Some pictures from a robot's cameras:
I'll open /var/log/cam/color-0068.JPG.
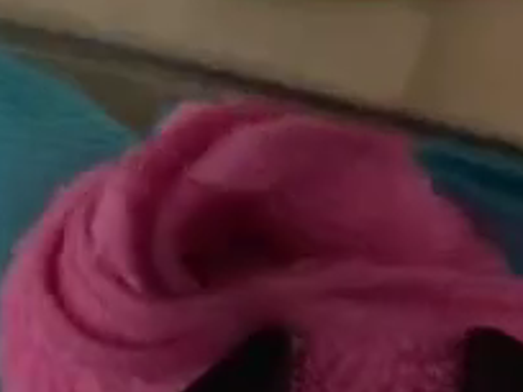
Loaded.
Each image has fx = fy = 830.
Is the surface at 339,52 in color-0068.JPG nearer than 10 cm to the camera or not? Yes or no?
no
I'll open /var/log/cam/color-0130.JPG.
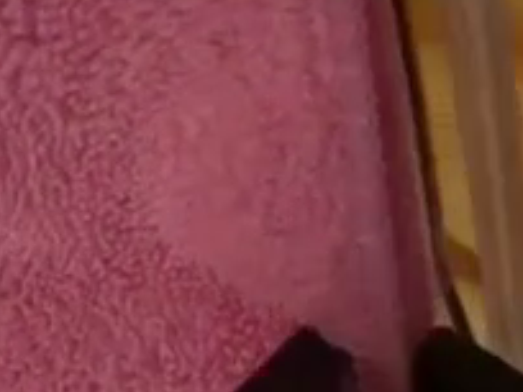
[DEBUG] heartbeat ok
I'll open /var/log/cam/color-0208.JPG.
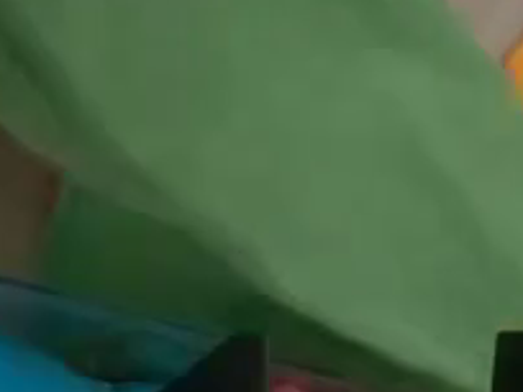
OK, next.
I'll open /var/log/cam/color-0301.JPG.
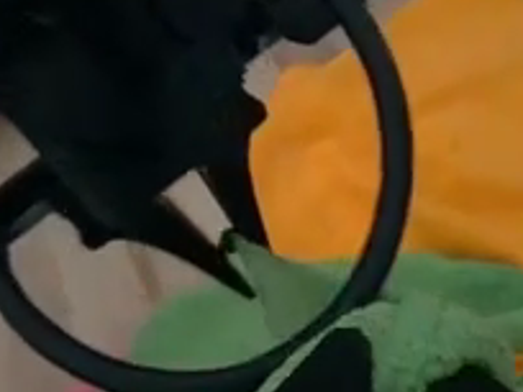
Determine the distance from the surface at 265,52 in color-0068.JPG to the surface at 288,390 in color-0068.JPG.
Estimated: 8.0 cm.
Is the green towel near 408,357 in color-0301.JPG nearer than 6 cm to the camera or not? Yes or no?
no
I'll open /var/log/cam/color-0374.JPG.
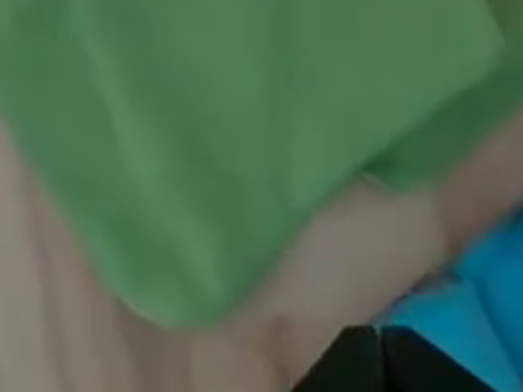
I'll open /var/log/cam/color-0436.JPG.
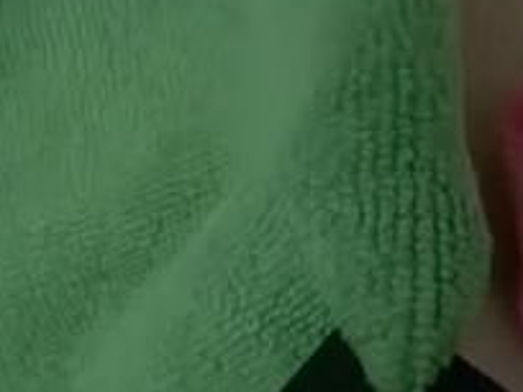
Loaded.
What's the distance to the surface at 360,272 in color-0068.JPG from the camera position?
The depth is 11.8 cm.
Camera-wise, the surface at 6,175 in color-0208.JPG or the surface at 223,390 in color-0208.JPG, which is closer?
The surface at 223,390 in color-0208.JPG, I think.
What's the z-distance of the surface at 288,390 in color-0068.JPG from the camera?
I'd estimate 9.3 cm.
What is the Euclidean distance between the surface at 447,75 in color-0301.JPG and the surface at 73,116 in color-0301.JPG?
38.0 cm
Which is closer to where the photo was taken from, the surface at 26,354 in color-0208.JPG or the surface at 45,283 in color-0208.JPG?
The surface at 26,354 in color-0208.JPG is nearer the lens.
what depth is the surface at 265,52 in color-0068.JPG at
The depth is 15.6 cm.
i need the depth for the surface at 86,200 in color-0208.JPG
Around 28.0 cm.
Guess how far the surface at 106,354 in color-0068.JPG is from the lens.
I'd estimate 12.1 cm.
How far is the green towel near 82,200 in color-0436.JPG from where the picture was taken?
Looks like 16.5 cm.
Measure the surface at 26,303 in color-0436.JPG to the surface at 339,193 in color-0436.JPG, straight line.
Approximately 8.0 cm.
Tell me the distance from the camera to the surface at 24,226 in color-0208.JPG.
Estimated at 29.3 cm.
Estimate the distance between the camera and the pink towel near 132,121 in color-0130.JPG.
Looks like 10.8 cm.
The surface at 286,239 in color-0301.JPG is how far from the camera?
I'd say 50.3 cm.
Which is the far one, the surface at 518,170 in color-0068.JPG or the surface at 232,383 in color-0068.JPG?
Probably the surface at 518,170 in color-0068.JPG.
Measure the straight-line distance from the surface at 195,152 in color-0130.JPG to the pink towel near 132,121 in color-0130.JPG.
approx 0.9 cm
